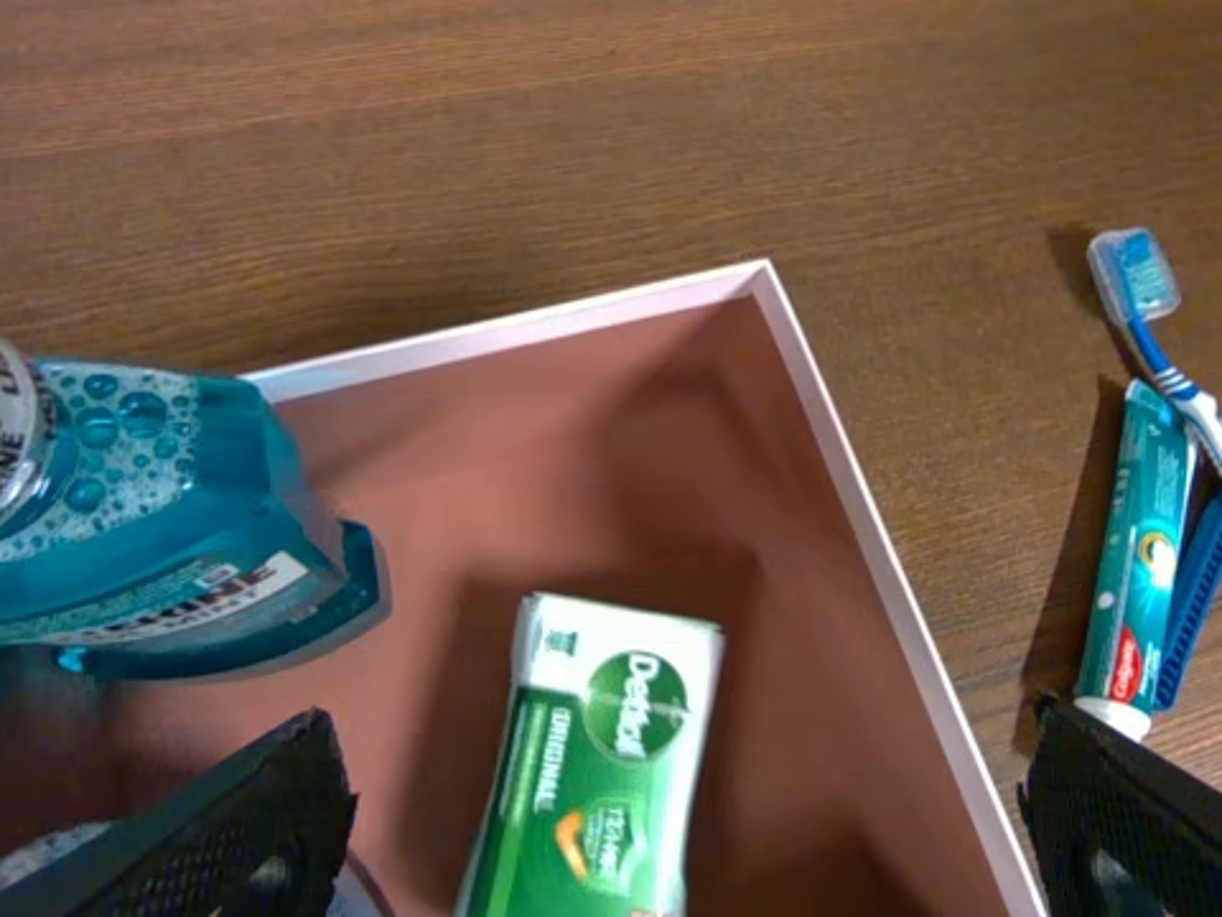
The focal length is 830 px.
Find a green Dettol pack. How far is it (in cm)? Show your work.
Pixel: (604, 762)
Edges: (503, 754), (697, 783)
Size in pixels = sqrt((697 - 503)^2 + (783 - 754)^2) = 196 px
Physical size: about 5.2 cm
Distance from the camera = focal length * physical size / size in pixels = 830 * 5.2 / 196 = 22.0 cm
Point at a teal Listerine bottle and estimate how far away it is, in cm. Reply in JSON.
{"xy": [108, 520], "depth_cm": 11.8}
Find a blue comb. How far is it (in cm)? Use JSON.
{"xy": [1190, 612], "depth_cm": 28.2}
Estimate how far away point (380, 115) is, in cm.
30.9
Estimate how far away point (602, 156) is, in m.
0.32
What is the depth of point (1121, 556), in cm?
27.9
